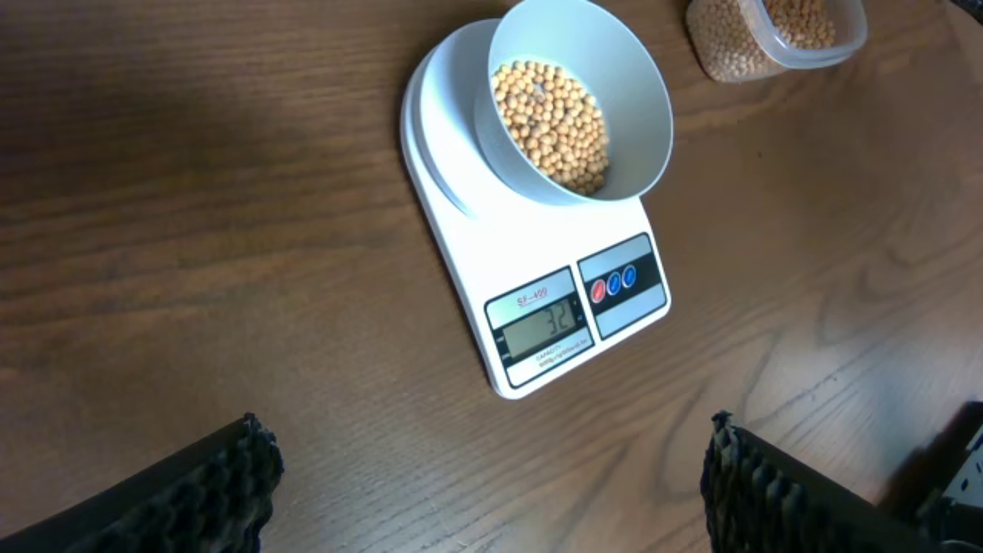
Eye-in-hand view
The horizontal offset in the image from the tool tip to the display at 547,323 is 33 mm right.
Depth aside, aligning with the bowl at 564,33 needs a move of 41 mm right and 72 mm up.
Along the tool axis, the display at 547,323 sits beyond the tool tip by 196 mm.
The fingertips would draw level with the bowl at 564,33 after a forward move of 260 mm.
